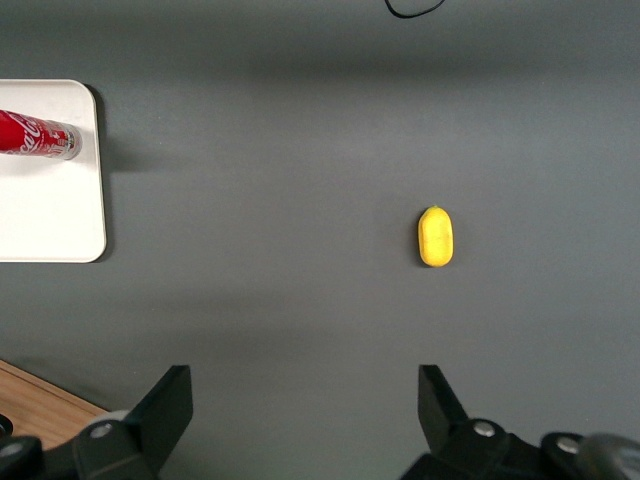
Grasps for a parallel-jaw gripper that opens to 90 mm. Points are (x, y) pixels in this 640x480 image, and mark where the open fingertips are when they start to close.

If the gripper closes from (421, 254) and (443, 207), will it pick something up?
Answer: No

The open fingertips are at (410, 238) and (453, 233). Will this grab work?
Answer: Yes

